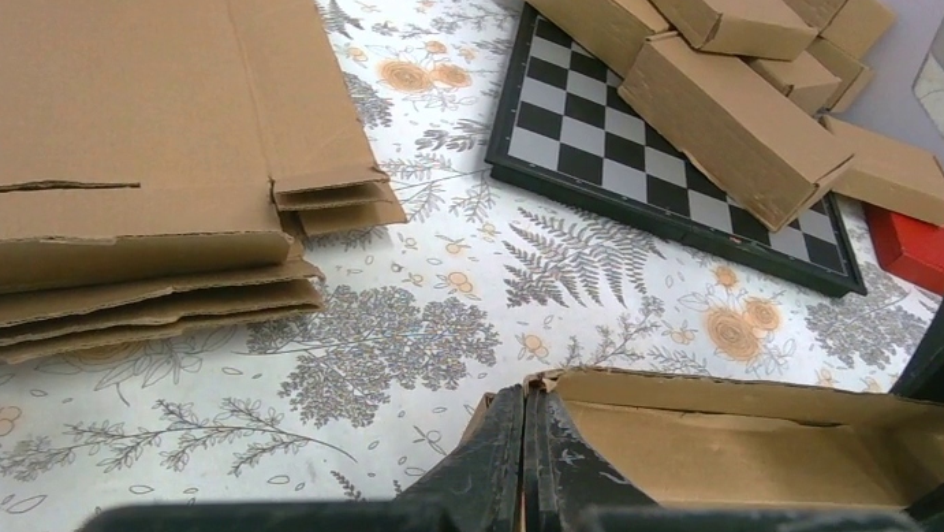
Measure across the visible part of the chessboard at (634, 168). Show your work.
Real span ≈ 31.4 cm
Endpoints: (503, 86), (837, 296)
Apparent span = √((837 − 503)² + (296 − 86)²) = 395 px
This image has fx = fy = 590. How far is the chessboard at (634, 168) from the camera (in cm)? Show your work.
Depth = focal length × real span ÷ apparent span = 590 × 31.4 ÷ 395 = 46.9 cm
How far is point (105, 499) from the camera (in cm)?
23.0
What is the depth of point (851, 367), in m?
0.437
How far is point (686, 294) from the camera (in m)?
0.420
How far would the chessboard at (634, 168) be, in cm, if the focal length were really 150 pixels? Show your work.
Depth = focal length × real span ÷ apparent span = 150 × 31.4 ÷ 395 = 11.9 cm
